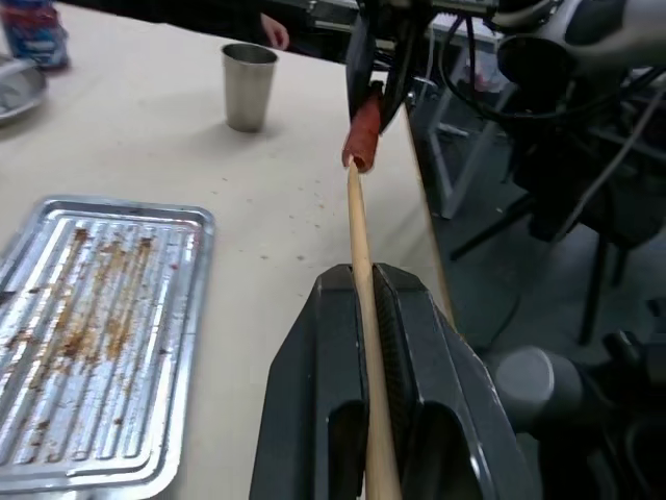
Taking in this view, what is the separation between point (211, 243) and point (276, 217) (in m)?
0.074

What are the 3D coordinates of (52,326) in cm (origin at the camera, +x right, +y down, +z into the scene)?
(-17.8, 4.7, 26.0)

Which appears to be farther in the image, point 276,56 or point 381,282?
point 276,56

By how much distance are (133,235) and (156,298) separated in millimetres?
68

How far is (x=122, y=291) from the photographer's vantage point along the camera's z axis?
29.0 centimetres

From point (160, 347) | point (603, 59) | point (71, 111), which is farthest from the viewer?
point (71, 111)

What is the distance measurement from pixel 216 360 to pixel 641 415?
361mm

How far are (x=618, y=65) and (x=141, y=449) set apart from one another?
1.380ft

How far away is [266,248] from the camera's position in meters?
0.355

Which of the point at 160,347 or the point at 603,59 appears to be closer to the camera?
the point at 160,347

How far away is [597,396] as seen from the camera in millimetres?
403

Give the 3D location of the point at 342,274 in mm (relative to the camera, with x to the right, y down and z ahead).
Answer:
(2, 5, 87)

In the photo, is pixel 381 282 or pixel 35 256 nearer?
pixel 381 282

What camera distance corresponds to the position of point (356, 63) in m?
0.219

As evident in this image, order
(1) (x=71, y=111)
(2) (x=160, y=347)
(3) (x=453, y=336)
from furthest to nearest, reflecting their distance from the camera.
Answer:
(1) (x=71, y=111) > (2) (x=160, y=347) > (3) (x=453, y=336)

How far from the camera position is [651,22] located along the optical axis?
11.31 inches

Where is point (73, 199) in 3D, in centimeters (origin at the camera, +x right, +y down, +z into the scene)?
(-21.3, -4.4, 33.7)

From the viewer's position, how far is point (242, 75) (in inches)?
17.71

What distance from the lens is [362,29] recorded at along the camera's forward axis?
0.220m

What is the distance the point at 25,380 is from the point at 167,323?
8.2 centimetres

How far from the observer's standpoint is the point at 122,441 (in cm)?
21.8

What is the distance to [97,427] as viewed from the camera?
0.222m

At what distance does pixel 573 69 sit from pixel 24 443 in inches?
17.64
